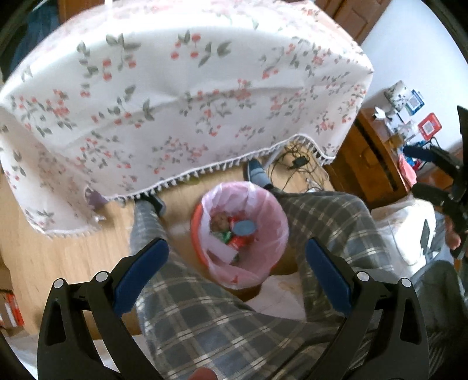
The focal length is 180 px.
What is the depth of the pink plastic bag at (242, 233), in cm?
56.4
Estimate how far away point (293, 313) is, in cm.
29.6
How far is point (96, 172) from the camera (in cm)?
30.5
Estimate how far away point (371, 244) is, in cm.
27.9
